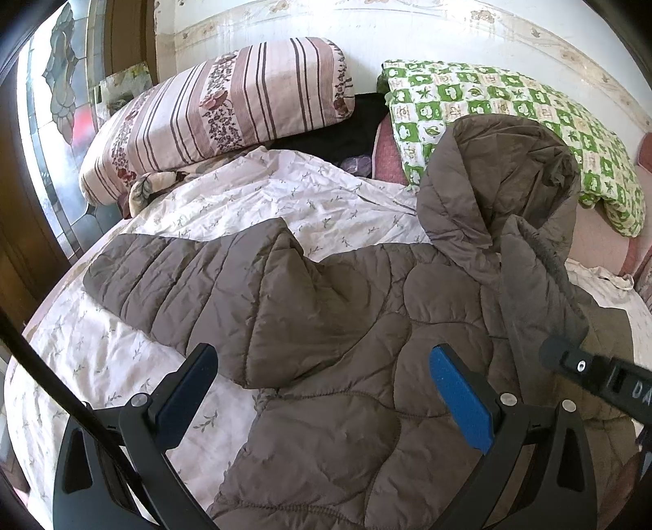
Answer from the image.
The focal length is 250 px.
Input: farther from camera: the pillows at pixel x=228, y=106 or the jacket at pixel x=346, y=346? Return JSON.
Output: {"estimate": "pillows"}
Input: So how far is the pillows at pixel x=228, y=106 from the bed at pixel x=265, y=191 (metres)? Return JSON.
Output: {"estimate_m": 0.199}
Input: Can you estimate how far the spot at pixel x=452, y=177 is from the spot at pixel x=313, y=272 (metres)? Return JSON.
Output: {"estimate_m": 0.217}
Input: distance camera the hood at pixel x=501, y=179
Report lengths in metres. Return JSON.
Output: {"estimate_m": 0.282}
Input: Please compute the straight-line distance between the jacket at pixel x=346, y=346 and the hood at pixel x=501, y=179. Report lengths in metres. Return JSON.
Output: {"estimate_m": 0.320}
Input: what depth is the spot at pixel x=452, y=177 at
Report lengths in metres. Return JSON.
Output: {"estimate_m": 0.281}
